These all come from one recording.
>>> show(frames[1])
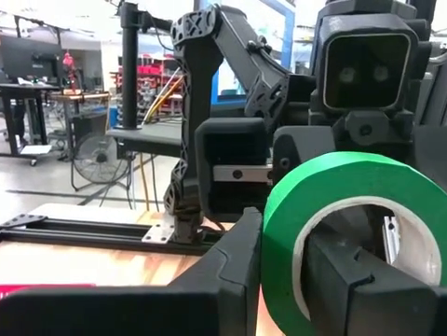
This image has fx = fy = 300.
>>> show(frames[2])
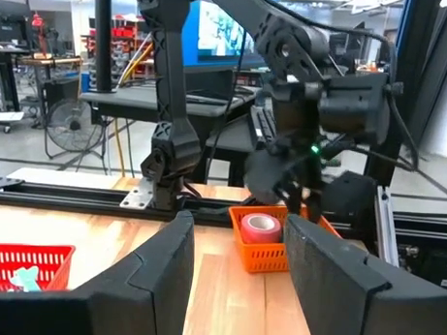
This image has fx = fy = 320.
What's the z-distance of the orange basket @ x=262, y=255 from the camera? 17.5 in.
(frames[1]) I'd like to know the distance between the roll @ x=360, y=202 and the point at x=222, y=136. 3.7 in.
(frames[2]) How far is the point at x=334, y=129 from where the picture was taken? 14.1 in.
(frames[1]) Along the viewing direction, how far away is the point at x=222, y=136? 6.6 in.
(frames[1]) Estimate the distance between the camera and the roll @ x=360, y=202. 3.4 in.
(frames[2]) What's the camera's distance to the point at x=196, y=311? 15.1 in.
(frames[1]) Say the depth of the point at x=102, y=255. 22.6 in.
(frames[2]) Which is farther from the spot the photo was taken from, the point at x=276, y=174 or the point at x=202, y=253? The point at x=202, y=253.
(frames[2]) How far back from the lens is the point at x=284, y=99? 14.6 in.
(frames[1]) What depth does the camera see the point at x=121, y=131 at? 39.6 in.
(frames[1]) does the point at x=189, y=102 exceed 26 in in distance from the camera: No.
